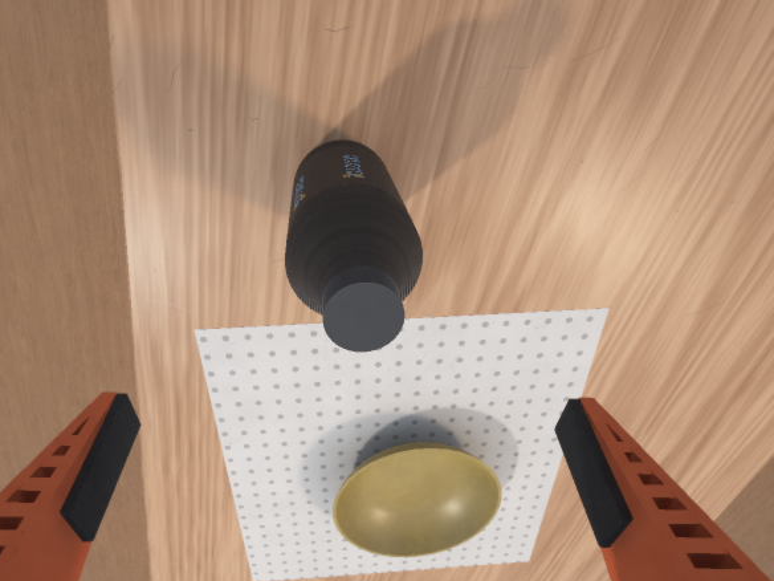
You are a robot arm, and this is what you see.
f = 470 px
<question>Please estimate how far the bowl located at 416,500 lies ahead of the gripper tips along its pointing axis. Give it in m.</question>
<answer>0.162 m</answer>
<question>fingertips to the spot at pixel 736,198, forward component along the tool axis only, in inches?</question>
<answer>8.9 in</answer>
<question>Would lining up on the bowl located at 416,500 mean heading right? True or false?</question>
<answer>True</answer>
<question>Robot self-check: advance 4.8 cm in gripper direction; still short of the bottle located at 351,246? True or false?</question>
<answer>True</answer>
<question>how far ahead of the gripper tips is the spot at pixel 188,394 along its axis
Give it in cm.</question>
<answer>17.5 cm</answer>
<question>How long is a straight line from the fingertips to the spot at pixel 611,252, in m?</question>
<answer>0.299 m</answer>
